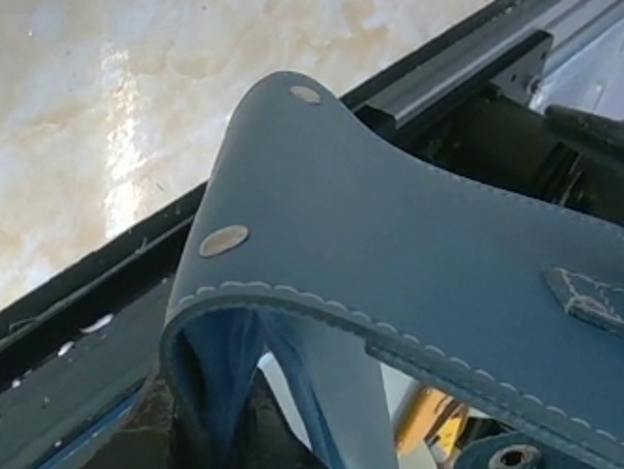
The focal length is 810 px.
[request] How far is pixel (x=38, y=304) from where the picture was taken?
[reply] approx. 28.5 centimeters
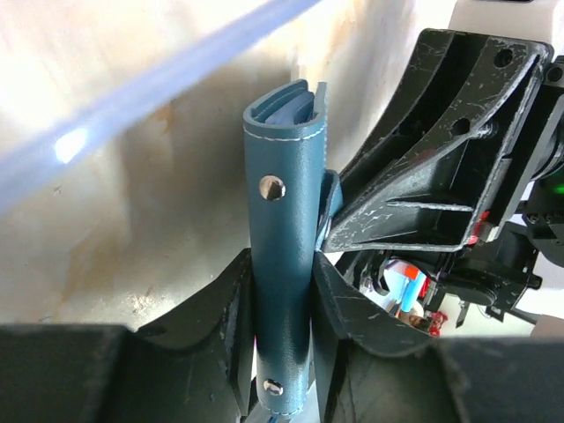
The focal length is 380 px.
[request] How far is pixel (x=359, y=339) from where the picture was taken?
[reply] approx. 6.5 centimeters
